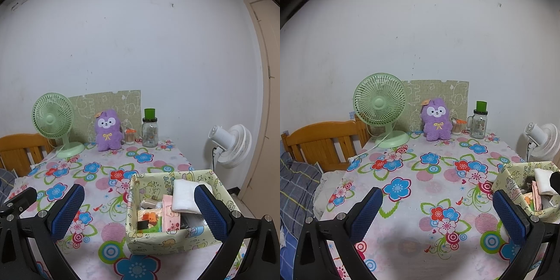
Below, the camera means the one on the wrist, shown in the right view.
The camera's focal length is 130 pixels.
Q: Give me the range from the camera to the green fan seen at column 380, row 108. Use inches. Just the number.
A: 17.2
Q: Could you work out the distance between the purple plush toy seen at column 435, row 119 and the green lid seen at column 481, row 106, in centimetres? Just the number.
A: 22.8
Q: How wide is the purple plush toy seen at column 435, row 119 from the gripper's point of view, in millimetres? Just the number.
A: 125
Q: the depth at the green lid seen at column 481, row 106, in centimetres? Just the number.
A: 58.1
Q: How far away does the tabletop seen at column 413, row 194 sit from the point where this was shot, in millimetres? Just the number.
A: 339
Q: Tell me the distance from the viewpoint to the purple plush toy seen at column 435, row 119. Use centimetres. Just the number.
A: 60.3
